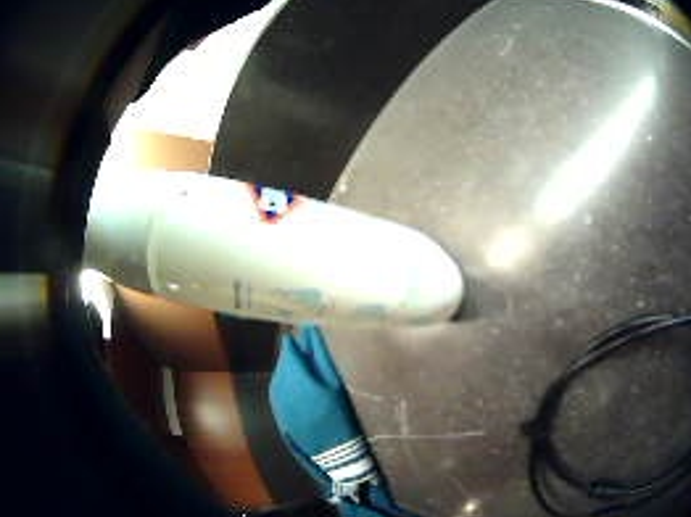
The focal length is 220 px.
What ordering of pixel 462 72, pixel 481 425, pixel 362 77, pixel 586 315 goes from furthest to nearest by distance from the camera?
1. pixel 362 77
2. pixel 462 72
3. pixel 481 425
4. pixel 586 315

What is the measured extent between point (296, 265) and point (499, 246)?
0.347ft

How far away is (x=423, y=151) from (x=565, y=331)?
17.9 centimetres

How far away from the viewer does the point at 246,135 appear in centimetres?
26.7

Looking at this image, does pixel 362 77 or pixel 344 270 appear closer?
pixel 344 270

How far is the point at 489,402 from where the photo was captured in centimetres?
8.8

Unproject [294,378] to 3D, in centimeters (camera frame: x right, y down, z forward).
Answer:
(-8.4, 17.1, 28.4)

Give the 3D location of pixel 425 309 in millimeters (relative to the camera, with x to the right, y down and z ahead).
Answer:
(39, 26, 101)

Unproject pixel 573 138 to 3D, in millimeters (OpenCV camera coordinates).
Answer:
(116, -67, 56)

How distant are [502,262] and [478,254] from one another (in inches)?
0.68

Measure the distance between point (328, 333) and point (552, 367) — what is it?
0.273 meters

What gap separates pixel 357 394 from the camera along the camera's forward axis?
0.713 feet

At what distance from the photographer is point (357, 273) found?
0.085 meters

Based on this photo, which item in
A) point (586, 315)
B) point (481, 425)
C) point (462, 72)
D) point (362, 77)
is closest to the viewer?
point (586, 315)

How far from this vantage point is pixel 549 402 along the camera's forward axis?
0.056m

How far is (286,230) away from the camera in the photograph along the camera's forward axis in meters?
0.076

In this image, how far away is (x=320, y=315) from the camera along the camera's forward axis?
0.286 feet

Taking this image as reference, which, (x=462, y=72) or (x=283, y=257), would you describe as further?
(x=462, y=72)

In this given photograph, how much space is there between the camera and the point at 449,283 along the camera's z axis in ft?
0.347

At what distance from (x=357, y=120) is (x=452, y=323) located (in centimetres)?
29.0

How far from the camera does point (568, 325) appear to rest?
0.058m

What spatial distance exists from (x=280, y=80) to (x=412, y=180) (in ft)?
0.745
